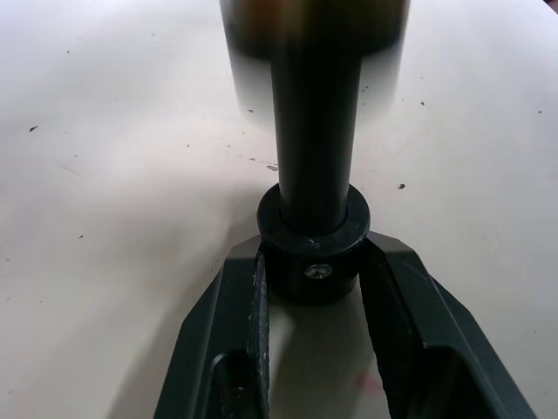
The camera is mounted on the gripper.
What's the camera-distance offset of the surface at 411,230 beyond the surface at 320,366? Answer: 2.4 cm.
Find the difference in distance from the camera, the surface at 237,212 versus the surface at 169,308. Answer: 2.1 cm.
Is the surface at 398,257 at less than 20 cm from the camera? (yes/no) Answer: Yes.
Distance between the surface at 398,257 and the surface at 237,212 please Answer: 5.8 cm.
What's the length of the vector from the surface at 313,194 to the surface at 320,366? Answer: 4.4 cm.
